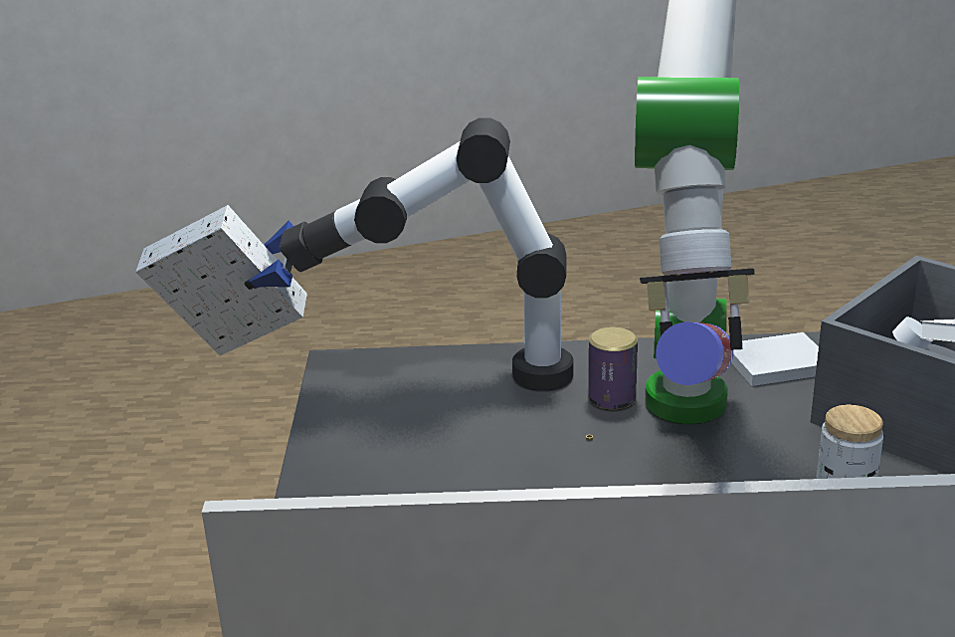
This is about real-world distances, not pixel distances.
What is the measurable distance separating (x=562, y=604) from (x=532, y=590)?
0.129 feet

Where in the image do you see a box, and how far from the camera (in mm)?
(217, 279), 1836 mm

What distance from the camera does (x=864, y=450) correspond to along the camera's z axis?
1460mm

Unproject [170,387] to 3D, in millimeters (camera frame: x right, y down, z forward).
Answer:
(-882, 199, 3382)

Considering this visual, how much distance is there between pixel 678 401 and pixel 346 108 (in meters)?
2.472

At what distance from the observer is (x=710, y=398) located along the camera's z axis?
5.783 feet

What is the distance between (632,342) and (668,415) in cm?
12.1

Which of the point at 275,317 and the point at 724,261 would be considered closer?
the point at 724,261

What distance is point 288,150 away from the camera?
3.961 m

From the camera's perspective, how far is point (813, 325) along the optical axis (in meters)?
3.590

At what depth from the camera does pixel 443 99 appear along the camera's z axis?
13.333 feet

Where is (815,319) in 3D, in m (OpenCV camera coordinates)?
(1.040, 0.005, 3.625)

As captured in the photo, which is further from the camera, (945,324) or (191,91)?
(191,91)

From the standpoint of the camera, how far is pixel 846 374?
1685mm

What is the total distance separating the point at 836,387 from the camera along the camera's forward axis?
170.5 cm

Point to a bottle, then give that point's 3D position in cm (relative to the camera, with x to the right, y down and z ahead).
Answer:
(693, 352), at (20.5, 3.3, 111.7)

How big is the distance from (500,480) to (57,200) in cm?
260.7

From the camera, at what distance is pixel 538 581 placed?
1303 mm

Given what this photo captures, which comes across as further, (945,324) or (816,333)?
(816,333)
